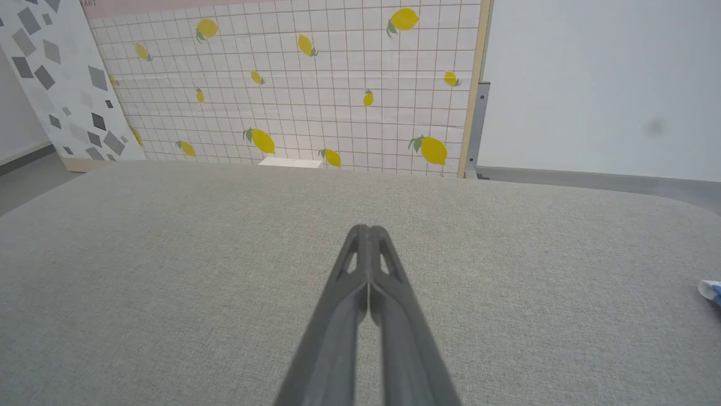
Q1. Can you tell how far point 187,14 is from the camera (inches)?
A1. 35.5in

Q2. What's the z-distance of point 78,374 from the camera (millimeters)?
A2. 230mm

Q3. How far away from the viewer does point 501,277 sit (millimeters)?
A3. 286mm

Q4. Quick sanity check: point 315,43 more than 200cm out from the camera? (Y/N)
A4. N

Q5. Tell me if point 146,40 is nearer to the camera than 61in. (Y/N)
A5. Y

